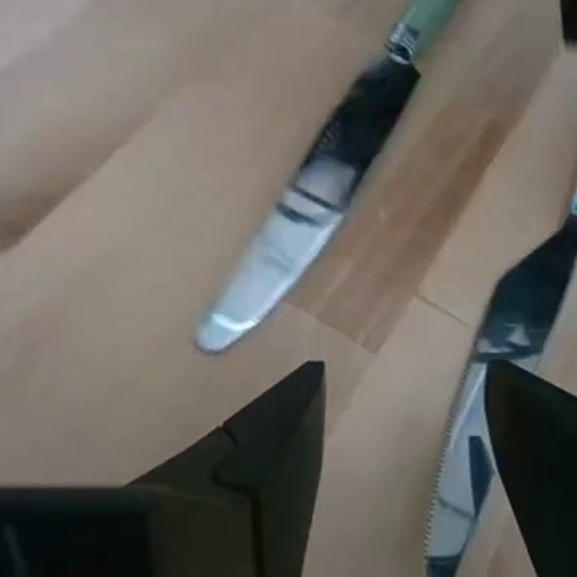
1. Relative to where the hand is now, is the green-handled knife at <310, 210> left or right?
left
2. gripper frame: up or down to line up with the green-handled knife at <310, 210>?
up
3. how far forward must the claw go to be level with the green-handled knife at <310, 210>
1.9 inches
